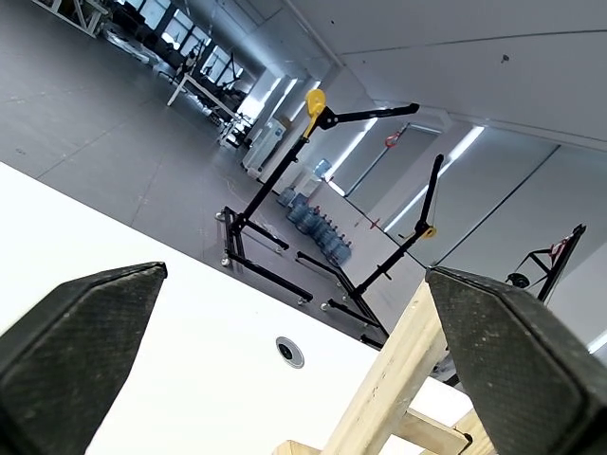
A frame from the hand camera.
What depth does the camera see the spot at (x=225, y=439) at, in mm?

267 mm

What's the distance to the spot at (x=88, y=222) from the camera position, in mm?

373 mm

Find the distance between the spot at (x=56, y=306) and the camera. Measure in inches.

2.4 in

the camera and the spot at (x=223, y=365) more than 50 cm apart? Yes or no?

no

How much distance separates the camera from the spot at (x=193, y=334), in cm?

34.7 cm

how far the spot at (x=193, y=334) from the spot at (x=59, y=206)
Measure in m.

0.233 m

